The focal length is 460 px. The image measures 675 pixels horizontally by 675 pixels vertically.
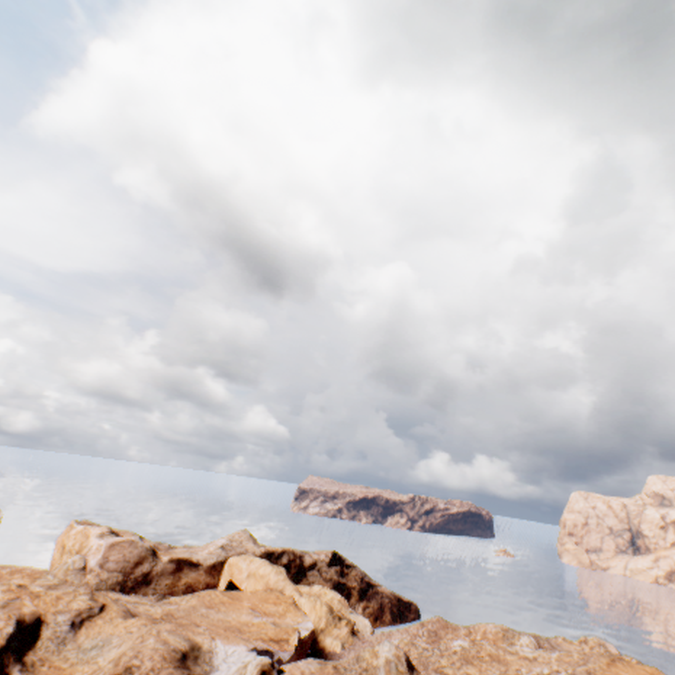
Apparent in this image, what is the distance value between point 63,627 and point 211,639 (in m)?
10.4

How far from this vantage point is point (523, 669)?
33757 millimetres

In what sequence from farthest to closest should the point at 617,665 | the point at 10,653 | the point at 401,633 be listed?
the point at 401,633 → the point at 617,665 → the point at 10,653

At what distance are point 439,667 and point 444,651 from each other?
3660mm

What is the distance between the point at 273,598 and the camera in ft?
158

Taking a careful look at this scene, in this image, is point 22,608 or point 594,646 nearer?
point 22,608

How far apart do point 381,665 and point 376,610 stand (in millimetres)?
51805

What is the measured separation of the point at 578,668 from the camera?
31.7 meters

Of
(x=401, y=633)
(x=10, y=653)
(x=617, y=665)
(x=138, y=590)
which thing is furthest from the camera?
(x=138, y=590)

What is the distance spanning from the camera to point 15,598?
33.1 meters

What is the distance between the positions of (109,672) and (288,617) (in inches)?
836

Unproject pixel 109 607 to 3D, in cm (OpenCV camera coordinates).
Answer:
(-1577, 1932, 3522)

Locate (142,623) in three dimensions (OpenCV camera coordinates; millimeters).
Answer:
(-12480, 19039, 32593)

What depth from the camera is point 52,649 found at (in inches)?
1199

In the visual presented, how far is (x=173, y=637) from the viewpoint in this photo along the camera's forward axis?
28.1 meters

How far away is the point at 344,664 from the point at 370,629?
30.2 meters

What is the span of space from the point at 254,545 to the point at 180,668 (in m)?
45.1

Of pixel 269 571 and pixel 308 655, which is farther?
pixel 269 571

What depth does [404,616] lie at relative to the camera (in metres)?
75.6

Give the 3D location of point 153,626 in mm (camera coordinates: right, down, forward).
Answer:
(-11204, 18243, 30859)

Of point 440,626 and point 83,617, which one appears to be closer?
point 83,617

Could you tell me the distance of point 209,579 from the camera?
59.1 m

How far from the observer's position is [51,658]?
29810 millimetres
